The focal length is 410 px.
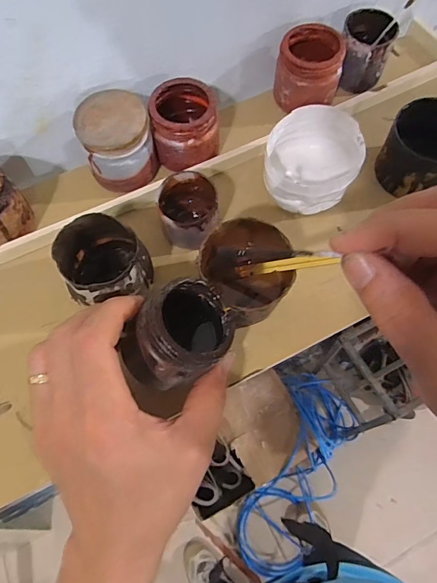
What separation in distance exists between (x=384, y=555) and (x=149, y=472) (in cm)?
147.9

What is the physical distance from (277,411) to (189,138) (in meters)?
1.107

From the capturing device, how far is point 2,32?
0.268 meters

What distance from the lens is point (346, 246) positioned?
17.8 centimetres

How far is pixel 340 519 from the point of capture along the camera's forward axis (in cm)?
139.8

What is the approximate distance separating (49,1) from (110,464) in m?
0.286

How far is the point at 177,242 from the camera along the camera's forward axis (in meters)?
0.325

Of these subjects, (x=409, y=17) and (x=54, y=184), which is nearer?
(x=54, y=184)

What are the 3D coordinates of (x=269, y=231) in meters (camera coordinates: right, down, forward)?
(0.035, -0.041, 0.281)

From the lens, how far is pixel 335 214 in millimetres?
342

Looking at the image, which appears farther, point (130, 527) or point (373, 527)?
point (373, 527)

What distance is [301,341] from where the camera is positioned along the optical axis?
0.309m

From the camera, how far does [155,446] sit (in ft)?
0.698

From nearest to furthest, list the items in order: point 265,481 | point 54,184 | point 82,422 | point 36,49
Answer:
point 82,422 < point 36,49 < point 54,184 < point 265,481

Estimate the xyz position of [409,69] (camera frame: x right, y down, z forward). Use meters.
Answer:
(0.194, -0.225, 0.414)

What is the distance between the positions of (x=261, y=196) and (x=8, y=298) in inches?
8.90

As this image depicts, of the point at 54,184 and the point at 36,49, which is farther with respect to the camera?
the point at 54,184

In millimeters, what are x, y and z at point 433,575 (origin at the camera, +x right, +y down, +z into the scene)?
(668, 882, 1270)

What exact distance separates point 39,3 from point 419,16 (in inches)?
14.94

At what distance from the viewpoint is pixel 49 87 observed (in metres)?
0.313

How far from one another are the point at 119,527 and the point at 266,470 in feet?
3.735

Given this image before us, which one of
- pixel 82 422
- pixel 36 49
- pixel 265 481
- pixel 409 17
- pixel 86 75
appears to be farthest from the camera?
pixel 265 481

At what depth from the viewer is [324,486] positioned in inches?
51.83
